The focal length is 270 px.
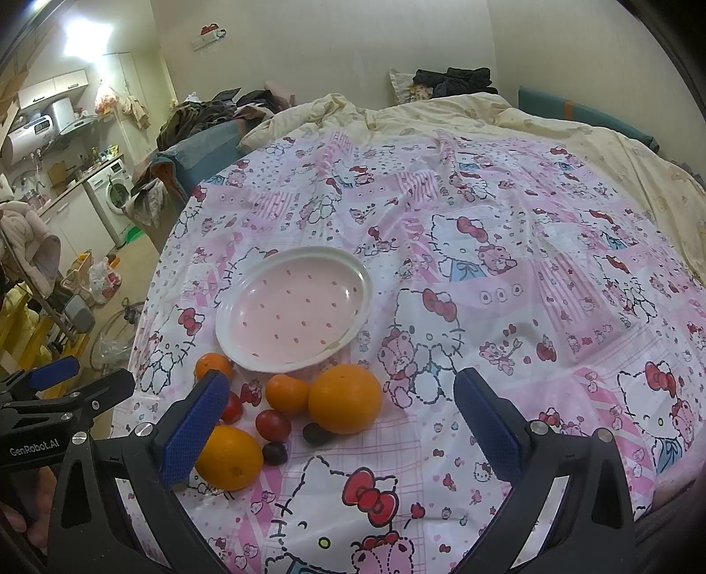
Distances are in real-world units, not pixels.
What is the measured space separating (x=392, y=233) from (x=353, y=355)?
0.732 ft

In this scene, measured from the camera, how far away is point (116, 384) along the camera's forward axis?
112 millimetres

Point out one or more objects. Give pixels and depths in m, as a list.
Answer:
- cream duvet [486,115]: 0.927 m

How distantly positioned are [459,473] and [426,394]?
8.1 cm

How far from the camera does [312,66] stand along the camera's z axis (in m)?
1.154

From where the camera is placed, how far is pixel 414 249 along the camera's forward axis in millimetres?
349

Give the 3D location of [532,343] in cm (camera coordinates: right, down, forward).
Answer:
(20.3, 5.2, 23.6)

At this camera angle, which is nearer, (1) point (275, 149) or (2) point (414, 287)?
(2) point (414, 287)

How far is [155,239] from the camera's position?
32.24 inches

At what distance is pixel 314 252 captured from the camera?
0.383 meters

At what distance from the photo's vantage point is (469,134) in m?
0.763

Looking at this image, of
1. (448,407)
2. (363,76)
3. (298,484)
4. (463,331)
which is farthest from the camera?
(363,76)

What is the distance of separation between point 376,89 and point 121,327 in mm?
2015

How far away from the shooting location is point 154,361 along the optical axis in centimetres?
28.2

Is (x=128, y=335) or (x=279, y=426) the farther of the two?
(x=128, y=335)

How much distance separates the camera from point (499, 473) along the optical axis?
6.1 cm

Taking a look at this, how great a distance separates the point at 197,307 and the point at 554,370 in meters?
0.448

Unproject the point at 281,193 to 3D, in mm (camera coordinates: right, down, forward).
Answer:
(-132, -219, 555)
